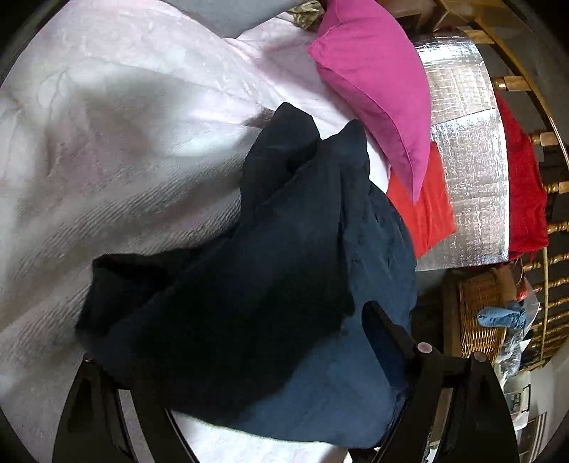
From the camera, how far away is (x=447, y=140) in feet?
2.07

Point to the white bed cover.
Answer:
(107, 150)

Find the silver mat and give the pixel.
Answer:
(469, 171)

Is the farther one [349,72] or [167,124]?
[349,72]

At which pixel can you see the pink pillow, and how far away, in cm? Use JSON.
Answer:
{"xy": [377, 93], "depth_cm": 21.0}

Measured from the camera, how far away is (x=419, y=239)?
30.42 inches

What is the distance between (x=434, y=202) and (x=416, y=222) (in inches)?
5.47

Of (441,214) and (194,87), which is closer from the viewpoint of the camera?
(194,87)

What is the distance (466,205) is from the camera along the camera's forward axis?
2.429 feet

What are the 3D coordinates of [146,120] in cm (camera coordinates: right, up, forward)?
(-9.5, 8.5, 11.0)

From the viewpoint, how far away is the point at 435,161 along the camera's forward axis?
677 mm

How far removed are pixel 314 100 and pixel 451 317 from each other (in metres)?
1.03

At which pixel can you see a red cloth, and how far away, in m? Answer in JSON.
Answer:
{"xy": [430, 210], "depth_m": 0.741}

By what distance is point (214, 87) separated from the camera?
160 millimetres

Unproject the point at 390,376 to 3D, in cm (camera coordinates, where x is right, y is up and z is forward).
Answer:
(4.5, -5.6, 7.2)

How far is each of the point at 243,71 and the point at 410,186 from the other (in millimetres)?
407

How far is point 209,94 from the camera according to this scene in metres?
0.15

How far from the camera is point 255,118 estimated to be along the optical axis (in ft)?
0.64

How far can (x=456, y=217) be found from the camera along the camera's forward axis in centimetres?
79.8

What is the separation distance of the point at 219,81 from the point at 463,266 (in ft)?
4.22

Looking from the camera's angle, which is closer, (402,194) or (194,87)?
(194,87)
